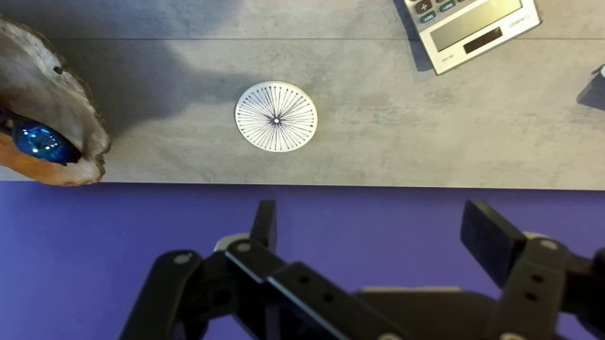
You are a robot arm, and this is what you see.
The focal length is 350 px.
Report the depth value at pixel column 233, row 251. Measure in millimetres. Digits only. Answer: 112
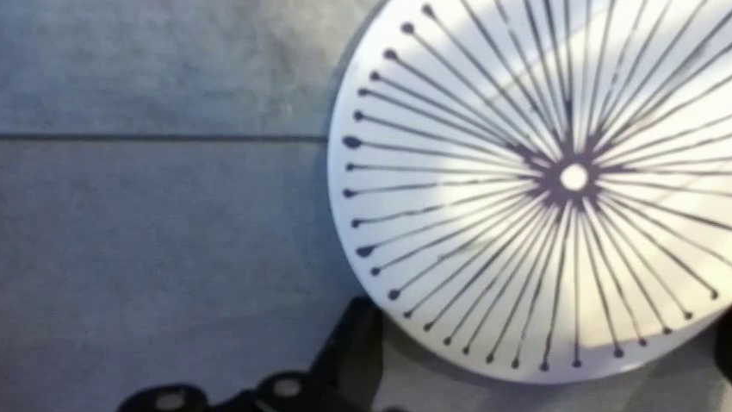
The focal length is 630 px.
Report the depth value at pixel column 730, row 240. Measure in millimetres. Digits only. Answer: 135
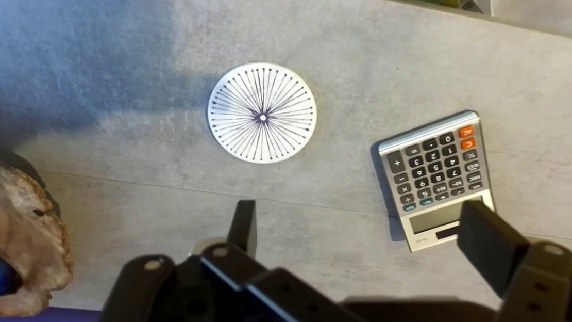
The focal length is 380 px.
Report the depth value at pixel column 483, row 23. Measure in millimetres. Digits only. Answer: 333
